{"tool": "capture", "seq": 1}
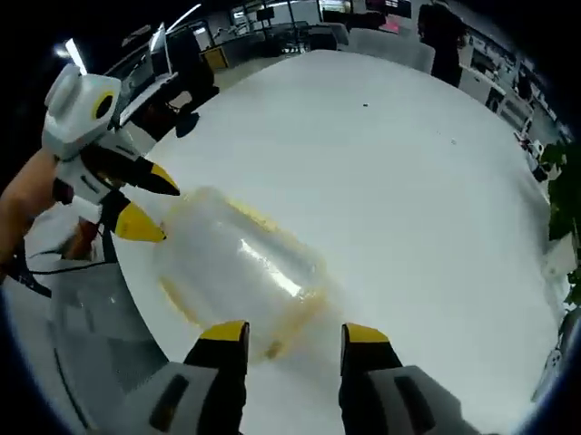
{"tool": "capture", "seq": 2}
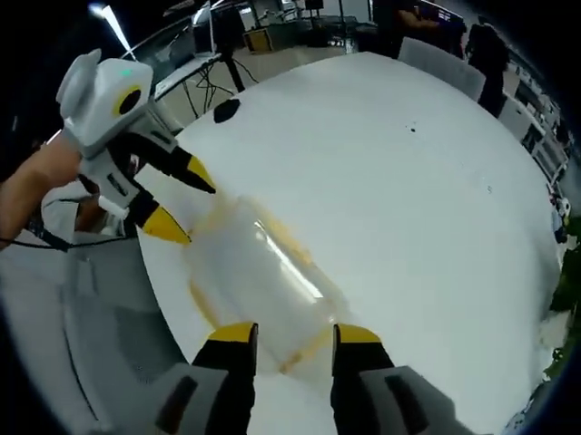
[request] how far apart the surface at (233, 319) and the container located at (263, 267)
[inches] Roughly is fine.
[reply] 3 in
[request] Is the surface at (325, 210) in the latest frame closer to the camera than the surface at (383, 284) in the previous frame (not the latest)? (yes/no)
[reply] no
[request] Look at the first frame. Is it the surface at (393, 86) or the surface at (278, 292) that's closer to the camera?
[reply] the surface at (278, 292)
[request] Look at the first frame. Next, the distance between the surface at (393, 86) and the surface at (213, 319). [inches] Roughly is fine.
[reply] 26 in
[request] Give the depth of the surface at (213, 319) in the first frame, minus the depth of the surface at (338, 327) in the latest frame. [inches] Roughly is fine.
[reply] 4 in
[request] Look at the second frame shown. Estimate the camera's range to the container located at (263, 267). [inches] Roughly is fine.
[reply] 10 in
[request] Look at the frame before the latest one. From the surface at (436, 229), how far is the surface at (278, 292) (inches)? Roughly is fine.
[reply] 9 in
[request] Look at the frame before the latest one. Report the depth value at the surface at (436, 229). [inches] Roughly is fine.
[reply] 8 in
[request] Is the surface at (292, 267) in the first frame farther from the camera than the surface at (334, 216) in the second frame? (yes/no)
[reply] no
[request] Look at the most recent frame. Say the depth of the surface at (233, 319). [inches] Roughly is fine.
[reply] 9 in
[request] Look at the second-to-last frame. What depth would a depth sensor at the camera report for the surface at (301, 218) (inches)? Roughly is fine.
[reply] 9 in
